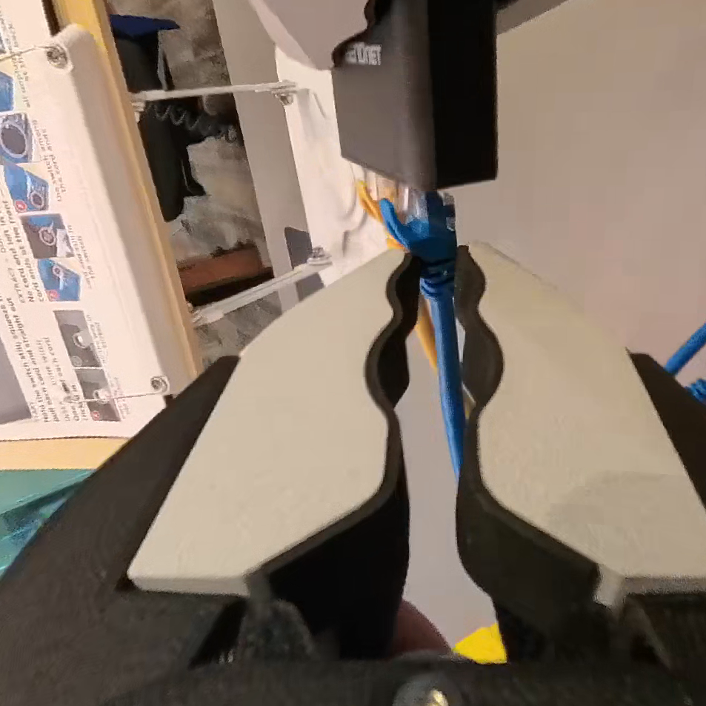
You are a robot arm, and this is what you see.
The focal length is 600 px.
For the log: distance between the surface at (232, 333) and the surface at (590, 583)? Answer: 158.0 inches
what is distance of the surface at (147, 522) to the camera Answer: 2.9 inches
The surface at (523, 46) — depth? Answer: 10.3 inches
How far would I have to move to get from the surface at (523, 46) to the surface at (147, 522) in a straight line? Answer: 10.7 inches
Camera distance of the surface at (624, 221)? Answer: 9.8 inches
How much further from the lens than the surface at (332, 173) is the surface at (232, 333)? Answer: 139.5 inches
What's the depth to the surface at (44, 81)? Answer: 13.2 inches
